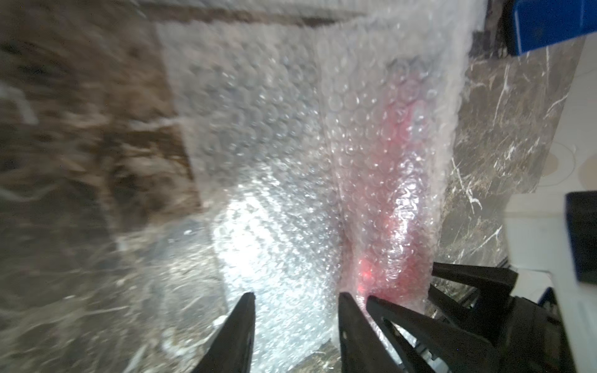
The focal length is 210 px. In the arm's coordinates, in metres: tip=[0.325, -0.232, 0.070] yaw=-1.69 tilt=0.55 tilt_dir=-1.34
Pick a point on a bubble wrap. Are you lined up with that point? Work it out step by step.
Bubble wrap: at (320, 121)
Spot straight below the gripper: (253, 241)
Offset right in the picture ~ 0.053 m
Offset up in the picture ~ 0.075 m
Picture right, in the arm's axes = (cos(yaw), sin(yaw)) = (cos(-1.69), sin(-1.69)) = (-0.119, -0.993)
Picture up, in the arm's axes = (-sin(yaw), cos(yaw)) = (0.993, -0.119)
Move = offset right * picture right + offset up * picture up = 0.053 * (-0.119, -0.993) + 0.075 * (0.993, -0.119) = (0.068, -0.062) m
Target = tip + move = (0.325, -0.232) + (0.068, -0.062) = (0.393, -0.294) m
Length of the move = sqrt(0.068**2 + (-0.062)**2) = 0.092 m
Lined up (within 0.02 m)? 0.092 >= 0.02, so no
